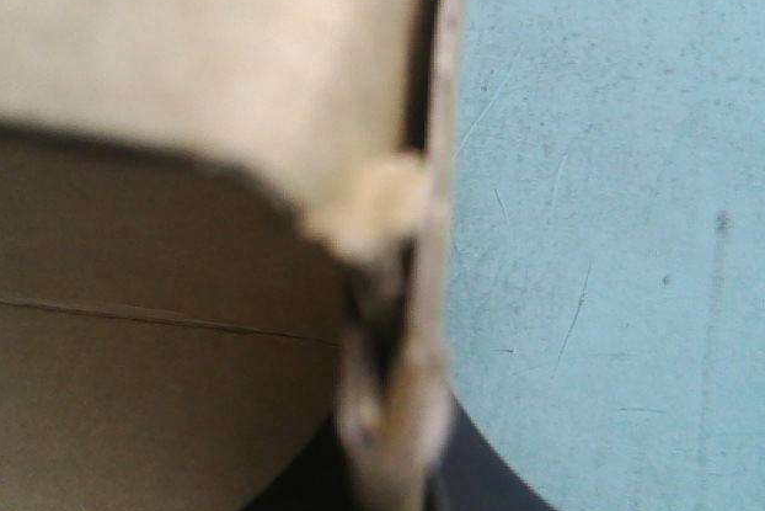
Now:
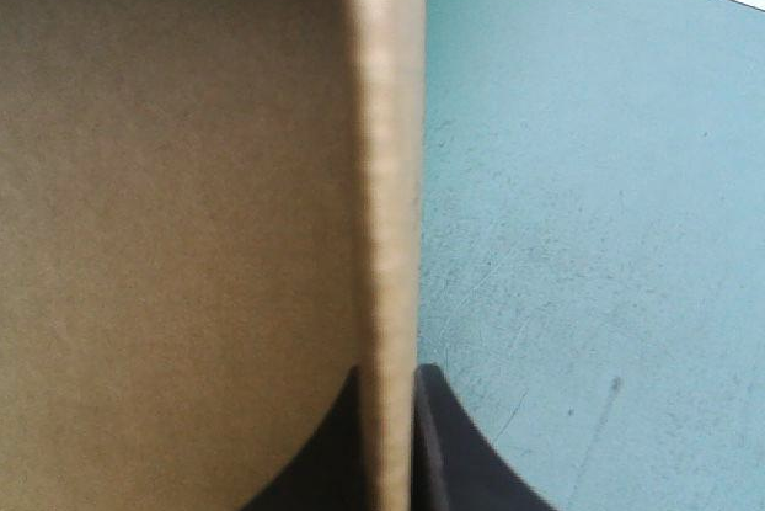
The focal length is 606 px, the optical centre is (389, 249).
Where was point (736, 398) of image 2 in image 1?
out of view
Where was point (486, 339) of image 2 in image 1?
[508, 200]
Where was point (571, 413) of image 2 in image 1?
[667, 281]
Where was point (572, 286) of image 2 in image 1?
[618, 94]
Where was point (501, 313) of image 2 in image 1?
[521, 157]
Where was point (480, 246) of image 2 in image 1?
[465, 67]
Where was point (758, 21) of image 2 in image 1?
out of view
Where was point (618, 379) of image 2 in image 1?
[723, 215]
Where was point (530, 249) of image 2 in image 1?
[542, 55]
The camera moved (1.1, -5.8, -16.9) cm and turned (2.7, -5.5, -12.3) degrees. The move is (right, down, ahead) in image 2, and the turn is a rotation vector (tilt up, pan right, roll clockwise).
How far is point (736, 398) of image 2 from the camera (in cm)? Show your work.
In image 1: out of view, so can't triangulate
Depth ~ 41.5 cm
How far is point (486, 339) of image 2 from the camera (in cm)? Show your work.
In image 1: (508, 200)
Lens distortion: small
With the camera's turn undone = (508, 200) rotated by (-2.7, 5.5, 12.3) degrees = (574, 261)
Disparity in x = 574 - 486 = 88 px
Pixels from centre = 574 - 389 = 185 px
Depth = (focal length * move right - pixels from centre * move ahead) / disparity = (606 * 1.1 - 185 * (-16.9)) / 88 = (666.6 - (-3126.5)) / 88 = 3793.1 / 88 = 43.1 cm
